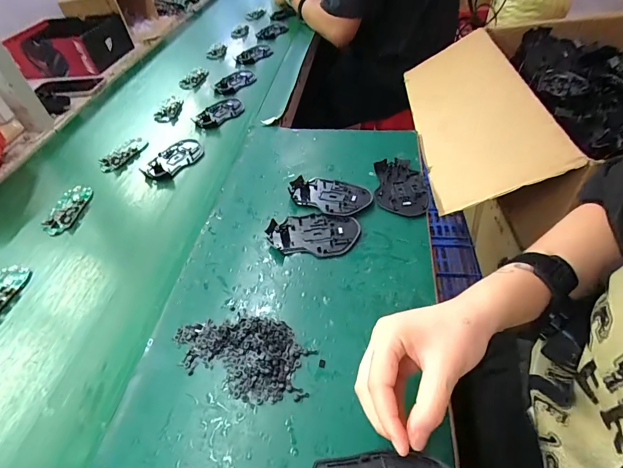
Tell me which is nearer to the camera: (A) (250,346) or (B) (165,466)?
(B) (165,466)

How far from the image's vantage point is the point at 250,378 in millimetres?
343

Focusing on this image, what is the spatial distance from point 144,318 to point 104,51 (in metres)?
0.866

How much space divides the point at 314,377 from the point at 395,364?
4.27 inches

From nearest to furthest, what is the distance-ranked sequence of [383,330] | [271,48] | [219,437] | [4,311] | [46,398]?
1. [383,330]
2. [219,437]
3. [46,398]
4. [4,311]
5. [271,48]

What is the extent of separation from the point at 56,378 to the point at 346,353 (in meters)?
0.293

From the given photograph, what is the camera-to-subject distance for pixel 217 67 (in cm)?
93.6

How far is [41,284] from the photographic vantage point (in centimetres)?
45.3

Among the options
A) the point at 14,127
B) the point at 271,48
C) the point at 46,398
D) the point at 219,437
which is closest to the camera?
the point at 219,437

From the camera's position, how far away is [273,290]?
0.414 metres

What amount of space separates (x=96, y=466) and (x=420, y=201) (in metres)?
0.452

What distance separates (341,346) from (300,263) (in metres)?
0.116

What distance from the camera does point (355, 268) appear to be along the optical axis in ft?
1.408

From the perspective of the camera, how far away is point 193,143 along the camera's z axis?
0.647 m

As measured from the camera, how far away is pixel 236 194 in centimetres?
54.1

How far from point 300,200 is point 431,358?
0.986 feet

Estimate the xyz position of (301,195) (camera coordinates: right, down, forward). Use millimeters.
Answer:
(-14, -55, 516)

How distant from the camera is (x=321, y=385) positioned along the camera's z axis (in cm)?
33.8

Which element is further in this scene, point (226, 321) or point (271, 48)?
point (271, 48)

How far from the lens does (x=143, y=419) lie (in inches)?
12.85

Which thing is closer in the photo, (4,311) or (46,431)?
(46,431)

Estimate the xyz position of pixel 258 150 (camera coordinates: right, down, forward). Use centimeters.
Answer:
(-8.9, -13.9, 60.3)

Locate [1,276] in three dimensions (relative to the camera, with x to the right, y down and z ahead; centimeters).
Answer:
(-39.4, 5.4, 46.1)
